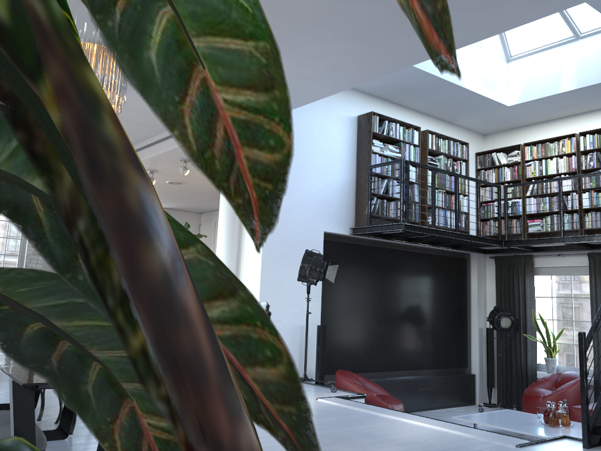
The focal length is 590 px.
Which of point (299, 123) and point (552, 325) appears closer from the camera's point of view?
point (299, 123)

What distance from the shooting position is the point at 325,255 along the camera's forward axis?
796 cm

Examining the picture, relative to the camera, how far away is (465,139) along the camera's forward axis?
32.7 feet

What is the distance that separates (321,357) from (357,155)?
2815 mm

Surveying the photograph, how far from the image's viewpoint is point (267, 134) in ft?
2.84

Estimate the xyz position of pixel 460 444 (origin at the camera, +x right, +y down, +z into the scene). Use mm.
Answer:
(1158, 1581, 4361)

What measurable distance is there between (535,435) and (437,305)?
3.22 metres

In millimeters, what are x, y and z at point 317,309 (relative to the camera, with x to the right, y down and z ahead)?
(215, 1078, 7648)

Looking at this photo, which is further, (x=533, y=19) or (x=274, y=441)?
(x=533, y=19)

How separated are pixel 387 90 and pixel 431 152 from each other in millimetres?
1319

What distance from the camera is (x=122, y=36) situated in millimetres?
881

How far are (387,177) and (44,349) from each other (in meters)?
7.55

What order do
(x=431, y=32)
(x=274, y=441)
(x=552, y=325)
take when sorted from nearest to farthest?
1. (x=431, y=32)
2. (x=274, y=441)
3. (x=552, y=325)

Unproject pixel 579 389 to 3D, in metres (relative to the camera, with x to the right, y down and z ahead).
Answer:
(3.71, 2.18, 7.98)

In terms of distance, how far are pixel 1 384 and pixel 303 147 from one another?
4362 mm

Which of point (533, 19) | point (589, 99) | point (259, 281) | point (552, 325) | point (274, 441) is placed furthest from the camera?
point (552, 325)

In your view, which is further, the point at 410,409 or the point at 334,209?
the point at 410,409

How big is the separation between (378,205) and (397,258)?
1.08 meters

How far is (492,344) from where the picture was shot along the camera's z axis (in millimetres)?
9588

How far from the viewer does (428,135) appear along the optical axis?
29.3 feet

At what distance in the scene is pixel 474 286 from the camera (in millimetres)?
9880

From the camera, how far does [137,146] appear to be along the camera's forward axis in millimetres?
9271

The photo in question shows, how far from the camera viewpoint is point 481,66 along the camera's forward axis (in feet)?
27.7
